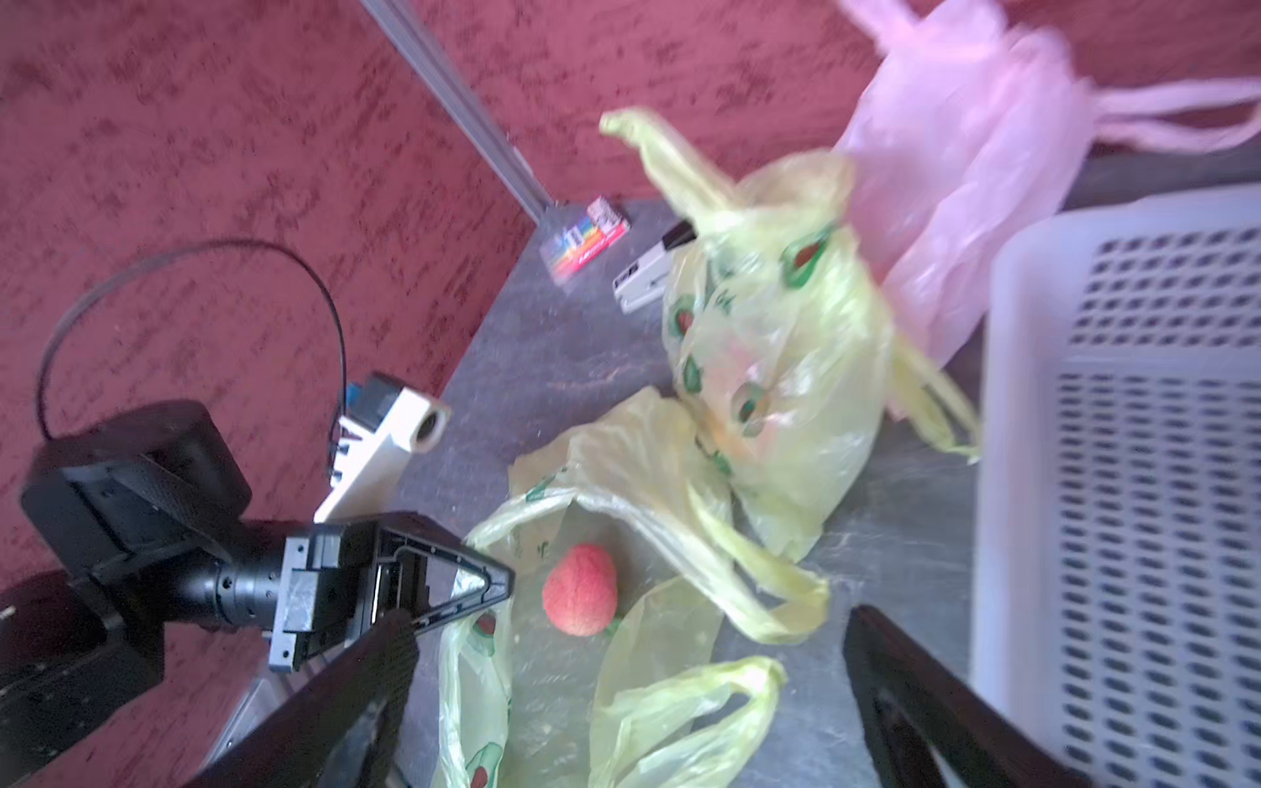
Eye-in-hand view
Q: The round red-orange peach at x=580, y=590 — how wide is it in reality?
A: My estimate is 0.063m.
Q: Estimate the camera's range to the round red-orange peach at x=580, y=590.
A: Close to 0.367m.
